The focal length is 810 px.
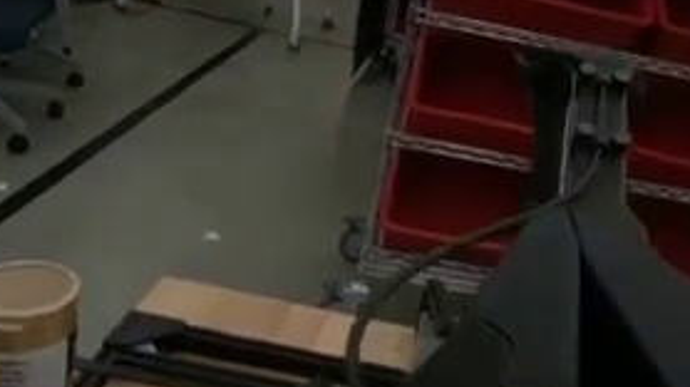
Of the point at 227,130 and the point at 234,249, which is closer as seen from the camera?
the point at 234,249

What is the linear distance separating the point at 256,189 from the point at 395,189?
92.0cm

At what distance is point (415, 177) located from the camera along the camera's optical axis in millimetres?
2235

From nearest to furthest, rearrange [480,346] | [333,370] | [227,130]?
[480,346] → [333,370] → [227,130]

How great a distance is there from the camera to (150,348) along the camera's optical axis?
2.847 feet

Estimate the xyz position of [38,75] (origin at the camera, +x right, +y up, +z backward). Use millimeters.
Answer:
(-1231, 497, -3559)

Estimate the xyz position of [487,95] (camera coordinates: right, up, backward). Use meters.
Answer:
(0.381, 0.261, -2.113)

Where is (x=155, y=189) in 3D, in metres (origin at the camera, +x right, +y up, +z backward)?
(-0.625, 0.022, -2.924)

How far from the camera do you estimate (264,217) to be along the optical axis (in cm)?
286.3

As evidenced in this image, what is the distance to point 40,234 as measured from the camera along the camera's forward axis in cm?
256.1

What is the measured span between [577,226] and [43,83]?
364.6 cm

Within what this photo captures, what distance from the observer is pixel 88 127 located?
10.845 feet

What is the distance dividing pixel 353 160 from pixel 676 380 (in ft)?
10.96

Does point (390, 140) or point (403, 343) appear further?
point (390, 140)

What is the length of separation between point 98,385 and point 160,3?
4564 mm

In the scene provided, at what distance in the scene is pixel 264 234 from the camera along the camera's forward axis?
2.75 metres

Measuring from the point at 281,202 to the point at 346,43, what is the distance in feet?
7.51

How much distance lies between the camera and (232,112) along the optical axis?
12.075 feet

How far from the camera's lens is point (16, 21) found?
288.6 centimetres

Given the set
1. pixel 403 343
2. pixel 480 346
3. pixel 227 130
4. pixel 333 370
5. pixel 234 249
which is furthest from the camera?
pixel 227 130

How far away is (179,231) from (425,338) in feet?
6.06

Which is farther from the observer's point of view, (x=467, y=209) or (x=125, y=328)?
(x=467, y=209)

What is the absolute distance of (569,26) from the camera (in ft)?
6.30
